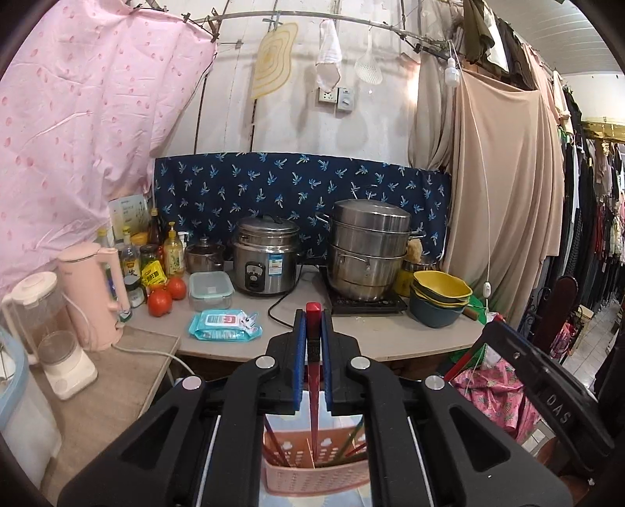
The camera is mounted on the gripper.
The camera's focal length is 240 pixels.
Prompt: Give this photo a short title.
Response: Gripper in a cluttered home kitchen

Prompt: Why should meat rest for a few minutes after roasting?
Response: Resting helps the meat hold on to its juices when it's cut.

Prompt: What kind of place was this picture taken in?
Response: It's a makeshift kitchen area, with hanging clothes beside it.

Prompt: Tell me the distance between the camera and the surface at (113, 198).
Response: 0.692m

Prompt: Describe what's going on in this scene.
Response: A black gripper holds a slim red object upright in front of a crowded kitchen worktop. Pots, bottles, tomatoes, bowls and a blender are set out around it, with a dark blue patterned cloth along the wall behind. Curtains hang on both sides, and many clothes hang in the area to the right.

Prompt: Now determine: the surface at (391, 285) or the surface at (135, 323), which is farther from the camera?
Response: The surface at (391, 285)

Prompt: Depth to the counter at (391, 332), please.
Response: 0.711m

